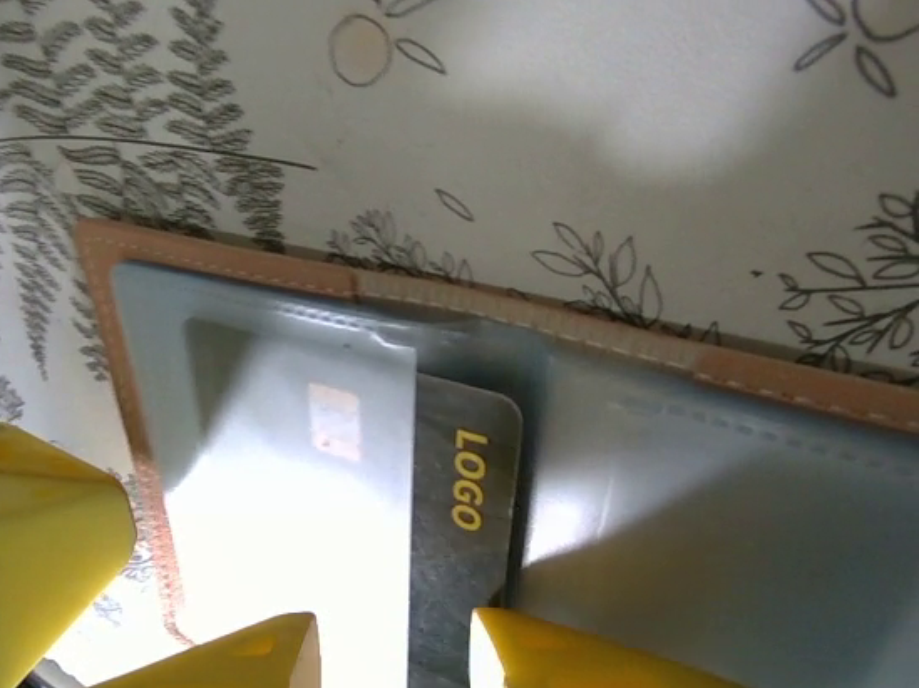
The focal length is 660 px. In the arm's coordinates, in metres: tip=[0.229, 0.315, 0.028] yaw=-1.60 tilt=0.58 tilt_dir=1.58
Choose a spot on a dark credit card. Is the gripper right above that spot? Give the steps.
Dark credit card: at (469, 492)
Spot straight below the gripper: (442, 586)
Offset right in the image ≈ 0.004 m
Offset up in the image ≈ 0.020 m
Image right, in the arm's axes = (cos(yaw), sin(yaw)) = (cos(-1.60), sin(-1.60)) = (-0.029, -1.000)
Image up, in the arm's axes = (-sin(yaw), cos(yaw)) = (1.000, -0.029)
Move = offset right · image right + offset up · image up = 0.004 · (-0.029, -1.000) + 0.020 · (1.000, -0.029) = (0.020, -0.005) m
New position = tip + move = (0.229, 0.315) + (0.020, -0.005) = (0.249, 0.310) m
Distance to move = √(0.020² + (-0.005)²) = 0.021 m
Lined up (within 0.02 m)? 0.021 ≥ 0.02, so no
